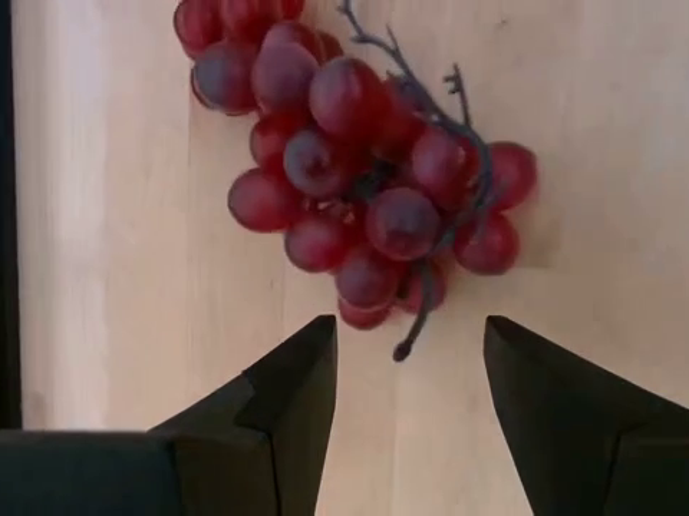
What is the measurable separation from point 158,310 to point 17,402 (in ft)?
0.38

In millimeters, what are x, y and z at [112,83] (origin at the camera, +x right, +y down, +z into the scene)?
(-100, -75, 205)

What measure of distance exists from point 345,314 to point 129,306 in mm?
120

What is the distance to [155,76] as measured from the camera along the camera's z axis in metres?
0.19

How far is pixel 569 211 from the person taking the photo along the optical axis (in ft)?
0.43

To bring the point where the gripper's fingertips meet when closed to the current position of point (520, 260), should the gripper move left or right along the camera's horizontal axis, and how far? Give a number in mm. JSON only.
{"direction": "right", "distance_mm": 37}

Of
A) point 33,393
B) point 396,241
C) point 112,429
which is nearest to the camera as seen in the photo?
point 396,241

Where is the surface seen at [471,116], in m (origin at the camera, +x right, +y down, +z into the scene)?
(0.039, -0.043, 0.141)

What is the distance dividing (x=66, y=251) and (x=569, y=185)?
21.8 centimetres

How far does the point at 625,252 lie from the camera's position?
4.92 inches

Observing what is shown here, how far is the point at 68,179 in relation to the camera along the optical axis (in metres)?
0.22

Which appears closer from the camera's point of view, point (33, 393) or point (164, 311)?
point (164, 311)

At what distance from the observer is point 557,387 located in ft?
0.23

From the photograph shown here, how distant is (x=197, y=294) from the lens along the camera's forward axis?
19.2cm

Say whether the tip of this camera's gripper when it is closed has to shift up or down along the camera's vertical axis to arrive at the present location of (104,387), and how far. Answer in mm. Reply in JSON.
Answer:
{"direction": "down", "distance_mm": 41}

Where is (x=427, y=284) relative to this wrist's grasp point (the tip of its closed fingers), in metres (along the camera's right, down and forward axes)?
(0.008, -0.012, 0.024)

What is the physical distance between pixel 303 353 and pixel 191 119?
0.448ft

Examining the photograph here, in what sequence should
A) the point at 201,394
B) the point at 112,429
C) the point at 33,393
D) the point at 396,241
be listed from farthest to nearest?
the point at 33,393, the point at 112,429, the point at 201,394, the point at 396,241

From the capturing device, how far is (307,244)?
0.420 feet

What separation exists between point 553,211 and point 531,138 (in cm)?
2.2

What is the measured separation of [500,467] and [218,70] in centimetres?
14.3

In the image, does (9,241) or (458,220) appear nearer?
(458,220)

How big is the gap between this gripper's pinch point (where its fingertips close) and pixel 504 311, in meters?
0.05

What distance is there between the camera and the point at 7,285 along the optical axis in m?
0.24

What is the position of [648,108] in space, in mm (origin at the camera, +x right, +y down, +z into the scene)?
(82, -40, 120)

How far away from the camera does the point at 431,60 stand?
0.14m

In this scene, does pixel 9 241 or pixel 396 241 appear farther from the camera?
pixel 9 241
